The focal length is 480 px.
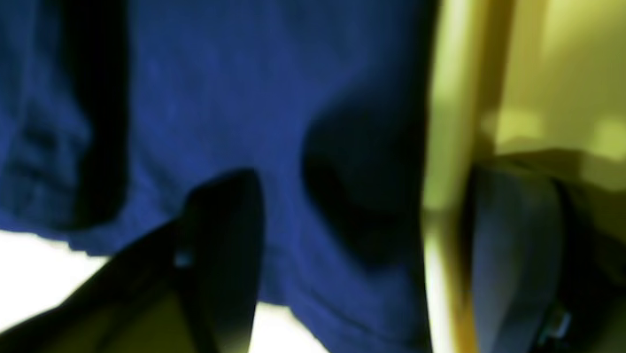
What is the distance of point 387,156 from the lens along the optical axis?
11.5 cm

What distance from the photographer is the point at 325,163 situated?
125 millimetres

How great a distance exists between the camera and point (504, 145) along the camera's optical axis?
102 millimetres

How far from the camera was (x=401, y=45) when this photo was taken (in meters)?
0.106

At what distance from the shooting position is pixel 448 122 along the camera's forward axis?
0.105 metres

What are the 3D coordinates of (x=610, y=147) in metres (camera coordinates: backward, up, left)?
(-0.089, 0.006, -0.059)

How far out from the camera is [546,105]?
0.095 metres

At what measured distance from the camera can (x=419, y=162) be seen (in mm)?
112

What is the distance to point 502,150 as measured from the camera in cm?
10.3

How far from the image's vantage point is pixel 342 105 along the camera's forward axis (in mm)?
119
